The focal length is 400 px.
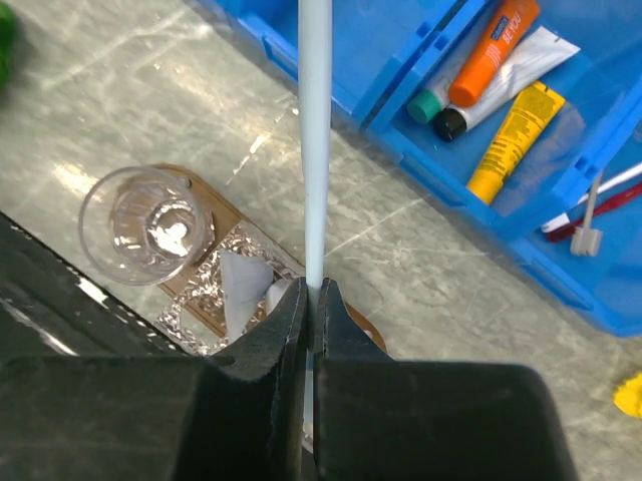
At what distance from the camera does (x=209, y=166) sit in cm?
39.1

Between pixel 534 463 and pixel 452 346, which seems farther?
pixel 452 346

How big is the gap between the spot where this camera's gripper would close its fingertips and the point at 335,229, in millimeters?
251

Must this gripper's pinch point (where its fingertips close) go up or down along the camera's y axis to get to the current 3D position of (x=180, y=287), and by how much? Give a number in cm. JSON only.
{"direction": "down", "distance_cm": 2.6}

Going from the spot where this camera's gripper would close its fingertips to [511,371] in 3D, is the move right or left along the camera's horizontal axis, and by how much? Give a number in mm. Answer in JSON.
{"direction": "right", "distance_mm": 21}

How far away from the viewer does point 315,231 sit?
125 millimetres

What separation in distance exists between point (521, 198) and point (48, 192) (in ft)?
1.484

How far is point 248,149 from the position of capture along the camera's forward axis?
0.393m

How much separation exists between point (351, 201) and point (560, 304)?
247mm

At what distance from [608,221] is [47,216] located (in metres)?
0.573

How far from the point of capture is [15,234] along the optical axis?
37.8cm

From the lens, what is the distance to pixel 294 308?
0.109 m

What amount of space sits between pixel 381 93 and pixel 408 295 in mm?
199

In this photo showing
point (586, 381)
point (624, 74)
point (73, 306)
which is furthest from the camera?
point (586, 381)

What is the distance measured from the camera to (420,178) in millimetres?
369

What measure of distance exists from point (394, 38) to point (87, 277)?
0.389 m

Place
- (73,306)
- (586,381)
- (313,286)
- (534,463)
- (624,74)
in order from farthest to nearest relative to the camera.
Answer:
(586,381) > (73,306) > (624,74) > (313,286) > (534,463)

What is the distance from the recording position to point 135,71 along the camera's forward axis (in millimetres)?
386

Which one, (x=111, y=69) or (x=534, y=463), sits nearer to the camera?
(x=534, y=463)

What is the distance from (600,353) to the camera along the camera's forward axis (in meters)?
0.417

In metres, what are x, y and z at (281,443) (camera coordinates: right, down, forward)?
(-0.008, 0.034, 0.064)

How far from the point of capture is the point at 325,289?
5.07 inches

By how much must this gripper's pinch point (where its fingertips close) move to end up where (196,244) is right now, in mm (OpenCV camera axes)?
(-94, -14, 146)

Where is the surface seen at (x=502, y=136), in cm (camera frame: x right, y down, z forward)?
(17.2, -10.1, 38.9)

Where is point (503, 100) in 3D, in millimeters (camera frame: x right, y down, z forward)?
(175, -138, 393)

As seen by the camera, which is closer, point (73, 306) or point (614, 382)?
point (73, 306)

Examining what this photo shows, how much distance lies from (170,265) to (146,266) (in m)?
0.019
